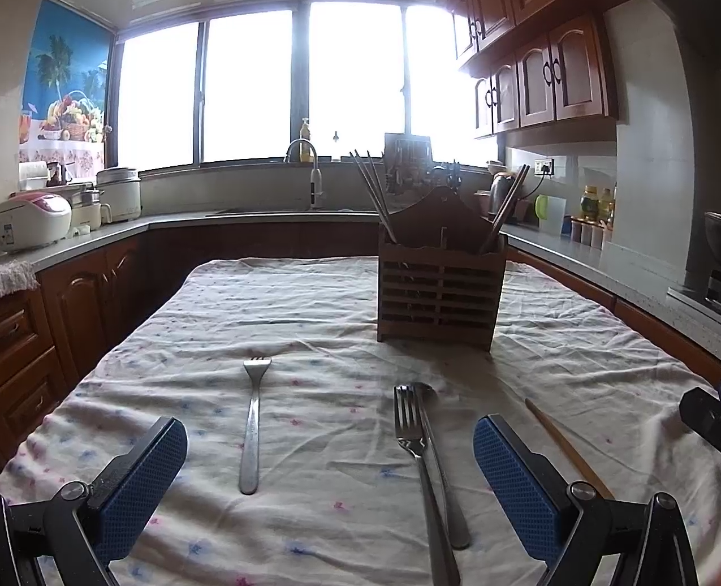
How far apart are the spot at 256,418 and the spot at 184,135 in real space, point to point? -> About 2.27 m, straight-line.
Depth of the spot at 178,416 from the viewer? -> The depth is 0.25 m.
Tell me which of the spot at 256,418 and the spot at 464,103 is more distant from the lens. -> The spot at 464,103 is more distant.
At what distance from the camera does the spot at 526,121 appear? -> 1.33 m, roughly.
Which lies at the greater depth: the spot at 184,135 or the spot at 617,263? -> The spot at 184,135 is further away.
